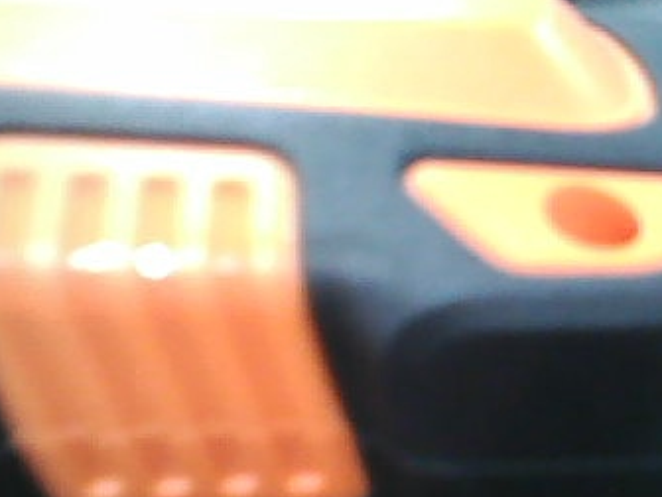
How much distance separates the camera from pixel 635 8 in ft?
1.818

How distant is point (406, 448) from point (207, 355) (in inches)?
0.46

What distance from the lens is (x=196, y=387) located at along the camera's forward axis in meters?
0.054

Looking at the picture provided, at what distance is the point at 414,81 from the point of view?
0.060 metres

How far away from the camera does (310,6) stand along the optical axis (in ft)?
0.213

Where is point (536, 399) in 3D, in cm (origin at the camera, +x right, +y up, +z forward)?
(1.1, -0.8, 5.0)

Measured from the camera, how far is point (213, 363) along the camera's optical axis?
5.3cm

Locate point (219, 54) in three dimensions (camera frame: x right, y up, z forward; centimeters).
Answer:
(-0.7, 1.2, 6.1)

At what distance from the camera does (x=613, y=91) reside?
2.41 inches

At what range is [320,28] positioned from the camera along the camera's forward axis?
2.49 inches

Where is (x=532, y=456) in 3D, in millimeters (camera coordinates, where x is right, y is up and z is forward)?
(11, -11, 52)

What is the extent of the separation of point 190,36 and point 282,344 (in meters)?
0.021

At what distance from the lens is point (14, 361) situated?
0.053 meters

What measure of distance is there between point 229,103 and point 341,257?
0.012 m

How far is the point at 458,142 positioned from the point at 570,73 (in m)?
0.010

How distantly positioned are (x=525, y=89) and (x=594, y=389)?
0.020m

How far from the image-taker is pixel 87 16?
6.3 centimetres
